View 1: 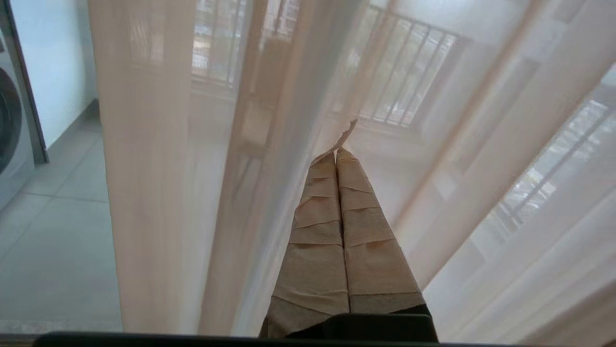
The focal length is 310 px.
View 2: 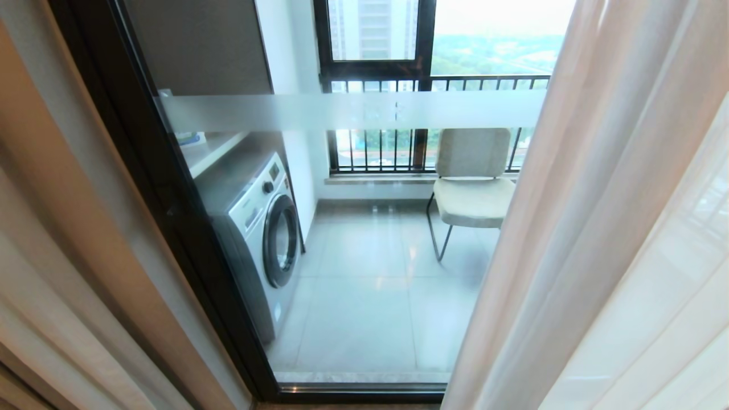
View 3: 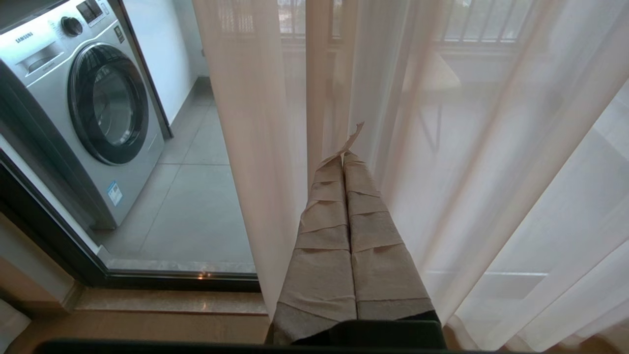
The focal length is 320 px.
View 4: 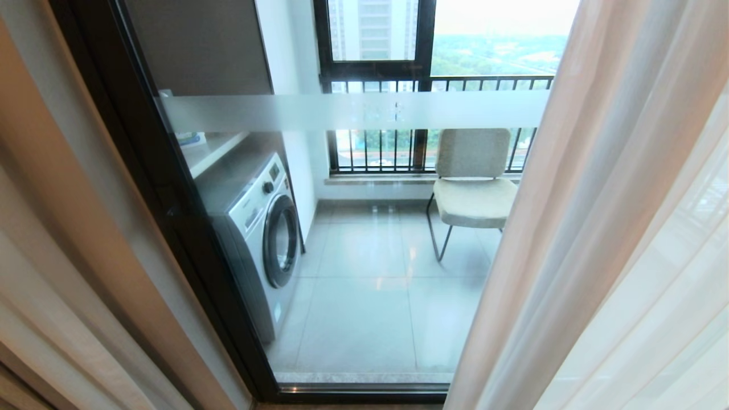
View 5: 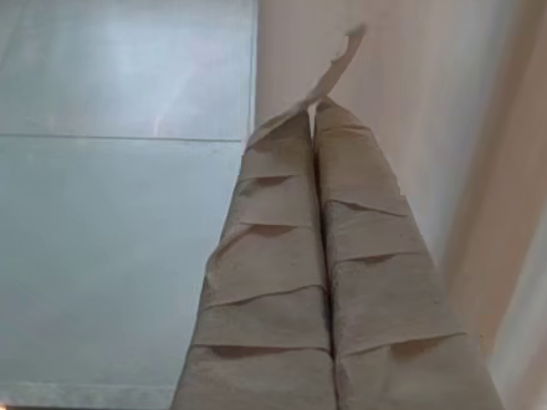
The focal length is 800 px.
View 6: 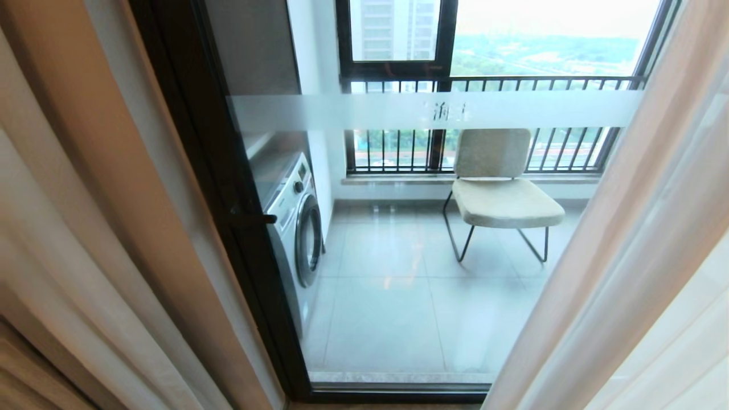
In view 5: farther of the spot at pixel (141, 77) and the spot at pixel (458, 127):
The spot at pixel (141, 77).
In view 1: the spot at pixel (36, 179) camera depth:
1.37 metres.
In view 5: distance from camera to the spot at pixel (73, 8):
1.80 metres.
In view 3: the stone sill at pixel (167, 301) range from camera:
1.14 metres.
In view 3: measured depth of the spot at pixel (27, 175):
0.85 metres.
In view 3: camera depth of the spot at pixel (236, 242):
1.32 metres.
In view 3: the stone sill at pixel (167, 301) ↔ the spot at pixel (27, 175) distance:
0.58 metres.
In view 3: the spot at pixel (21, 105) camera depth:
0.90 metres.
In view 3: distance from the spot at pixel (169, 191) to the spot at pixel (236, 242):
0.44 metres.
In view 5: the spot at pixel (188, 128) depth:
1.58 metres.
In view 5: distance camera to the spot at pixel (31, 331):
1.32 metres.
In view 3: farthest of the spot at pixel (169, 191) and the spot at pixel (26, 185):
The spot at pixel (169, 191).
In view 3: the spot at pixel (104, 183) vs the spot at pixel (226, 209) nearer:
The spot at pixel (104, 183).
